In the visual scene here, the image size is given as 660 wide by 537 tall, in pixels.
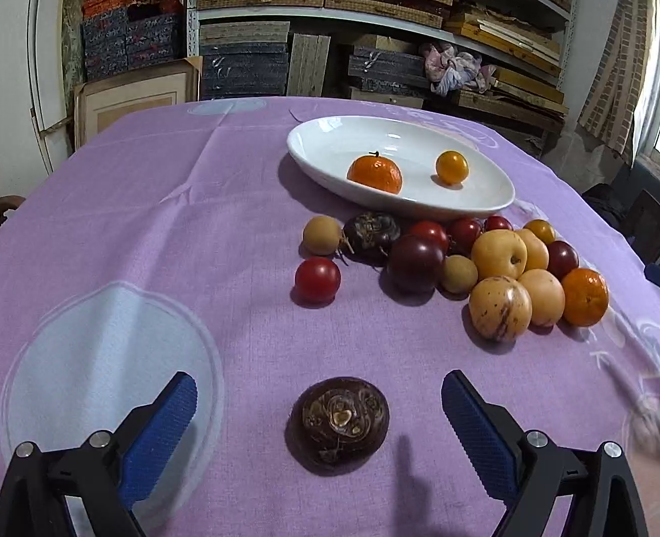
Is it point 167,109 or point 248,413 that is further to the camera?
point 167,109

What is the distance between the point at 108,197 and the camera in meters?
0.268

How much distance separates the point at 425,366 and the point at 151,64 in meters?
1.605

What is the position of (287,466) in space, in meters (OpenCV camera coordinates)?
(-0.019, 0.088, 0.117)

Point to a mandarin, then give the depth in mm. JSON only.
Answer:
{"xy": [374, 174], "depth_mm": 241}

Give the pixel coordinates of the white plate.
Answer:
(495, 195)

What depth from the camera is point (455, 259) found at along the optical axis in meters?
0.204

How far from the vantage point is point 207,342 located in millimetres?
161

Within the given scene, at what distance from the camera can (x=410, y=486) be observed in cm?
11.4

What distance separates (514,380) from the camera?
160 mm

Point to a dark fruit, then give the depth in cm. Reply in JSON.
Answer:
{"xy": [338, 425], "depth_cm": 11.4}

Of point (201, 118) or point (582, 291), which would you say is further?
point (201, 118)

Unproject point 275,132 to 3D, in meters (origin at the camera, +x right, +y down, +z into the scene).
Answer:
(-0.079, -0.203, 0.428)

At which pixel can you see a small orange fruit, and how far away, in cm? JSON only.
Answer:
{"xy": [451, 166], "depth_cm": 31.4}

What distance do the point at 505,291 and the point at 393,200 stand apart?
0.107m

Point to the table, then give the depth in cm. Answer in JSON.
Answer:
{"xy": [168, 246], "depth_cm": 21.7}

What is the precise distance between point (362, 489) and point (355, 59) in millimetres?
1469

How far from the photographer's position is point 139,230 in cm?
22.8

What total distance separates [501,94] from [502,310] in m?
1.534

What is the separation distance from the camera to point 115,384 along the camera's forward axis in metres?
0.130

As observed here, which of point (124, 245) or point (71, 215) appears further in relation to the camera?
point (71, 215)

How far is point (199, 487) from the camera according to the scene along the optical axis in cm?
10.3
